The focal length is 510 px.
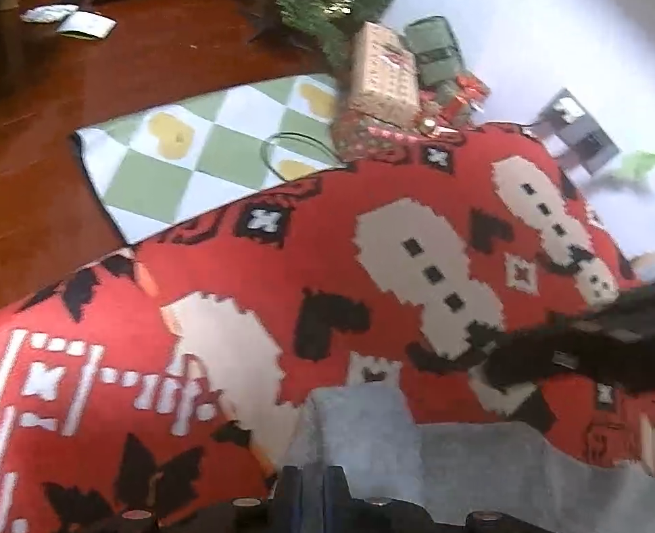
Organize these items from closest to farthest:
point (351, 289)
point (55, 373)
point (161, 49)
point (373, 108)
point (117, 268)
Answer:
1. point (55, 373)
2. point (117, 268)
3. point (351, 289)
4. point (373, 108)
5. point (161, 49)

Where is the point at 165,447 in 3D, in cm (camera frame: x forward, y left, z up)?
(16.1, 5.7, -6.2)

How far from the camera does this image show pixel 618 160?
887 millimetres

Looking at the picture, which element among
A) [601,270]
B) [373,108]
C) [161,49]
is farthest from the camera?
[161,49]

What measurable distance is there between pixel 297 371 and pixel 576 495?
14.0 cm

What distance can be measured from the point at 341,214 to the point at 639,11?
903mm

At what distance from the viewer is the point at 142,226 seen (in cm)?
80.2

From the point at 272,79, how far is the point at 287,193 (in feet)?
3.139

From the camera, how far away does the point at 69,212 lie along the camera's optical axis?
769 mm

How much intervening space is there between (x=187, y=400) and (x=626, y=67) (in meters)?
1.011

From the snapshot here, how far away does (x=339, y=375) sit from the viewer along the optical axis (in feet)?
0.658

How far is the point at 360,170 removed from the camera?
268mm

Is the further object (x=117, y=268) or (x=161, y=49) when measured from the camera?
(x=161, y=49)

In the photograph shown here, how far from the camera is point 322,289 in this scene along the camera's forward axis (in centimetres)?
21.9

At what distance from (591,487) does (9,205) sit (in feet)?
2.888

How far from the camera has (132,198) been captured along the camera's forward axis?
82.1 cm

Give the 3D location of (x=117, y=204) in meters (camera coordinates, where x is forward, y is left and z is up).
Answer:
(0.806, 0.353, 0.116)

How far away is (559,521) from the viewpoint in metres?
0.182

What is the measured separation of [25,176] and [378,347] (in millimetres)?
812

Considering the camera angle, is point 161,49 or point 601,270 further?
point 161,49

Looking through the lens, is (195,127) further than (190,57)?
No

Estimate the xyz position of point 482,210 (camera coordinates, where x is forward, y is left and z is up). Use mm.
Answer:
(291, -92, 35)

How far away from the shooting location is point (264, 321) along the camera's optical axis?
0.660 feet
